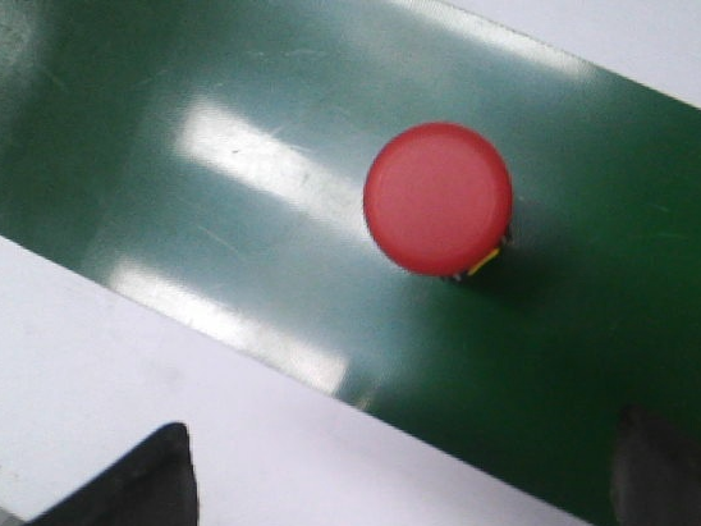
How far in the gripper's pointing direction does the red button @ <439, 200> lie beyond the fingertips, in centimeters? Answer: The approach depth from the fingertips to the red button @ <439, 200> is about 2.4 cm.
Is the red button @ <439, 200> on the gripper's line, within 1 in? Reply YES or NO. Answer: NO
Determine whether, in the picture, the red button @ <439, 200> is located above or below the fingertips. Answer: In the picture, the red button @ <439, 200> is above the fingertips.
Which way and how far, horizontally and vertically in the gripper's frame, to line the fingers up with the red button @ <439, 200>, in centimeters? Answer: Aligning the claw with the red button @ <439, 200> in gripper coordinates takes 0.5 cm right and 4.4 cm up.
